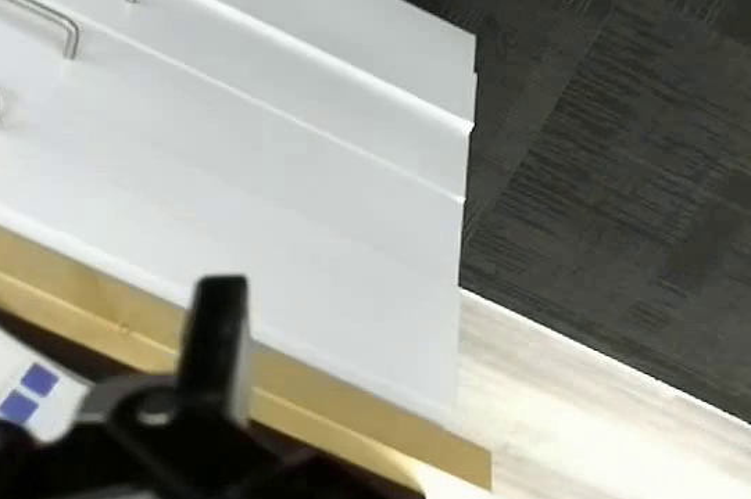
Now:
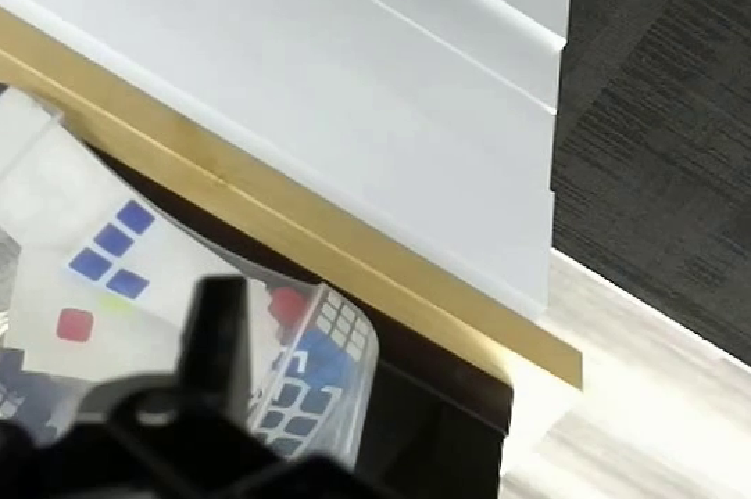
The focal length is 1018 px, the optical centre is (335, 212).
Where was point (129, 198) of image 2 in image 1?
[32, 362]
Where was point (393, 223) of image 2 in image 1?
[298, 347]
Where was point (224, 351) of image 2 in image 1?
on the gripper
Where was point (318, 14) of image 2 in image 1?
[221, 137]
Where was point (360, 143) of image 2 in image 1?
[264, 267]
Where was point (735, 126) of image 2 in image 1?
[657, 175]
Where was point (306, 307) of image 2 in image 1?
hidden
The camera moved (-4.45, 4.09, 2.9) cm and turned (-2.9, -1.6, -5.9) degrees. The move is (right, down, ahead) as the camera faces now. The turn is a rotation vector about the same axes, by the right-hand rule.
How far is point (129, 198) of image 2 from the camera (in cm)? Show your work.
In image 1: (32, 362)
Lens distortion: small
Without the rotation = (32, 362) rotated by (2.9, 1.6, 5.9) degrees = (53, 279)
Disparity in y = 279 − 198 = 81 px
Pixels from centre = 279 − 212 = 67 px
Depth = (focal length × move down − pixels from centre × move ahead) ÷ disparity = (1018 × 4.09 − 67 × 2.9) ÷ 81 = (4163.62 − 194.3) ÷ 81 = 3969.32 ÷ 81 = 49.0 cm
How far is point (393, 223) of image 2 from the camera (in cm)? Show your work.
In image 1: (298, 347)
Lens distortion: small
Without the rotation = (298, 347) rotated by (2.9, 1.6, 5.9) degrees = (316, 292)
Disparity in x = 316 − 393 = -77 px
Pixels from centre = 316 − 335 = -19 px
Depth = (focal length × move right − pixels from centre × move ahead) ÷ disparity = (1018 × (-4.45) − (-19) × 2.9) ÷ (-77) = (-4530.1 − (-55.1)) ÷ (-77) = -4475 ÷ (-77) = 58.1 cm
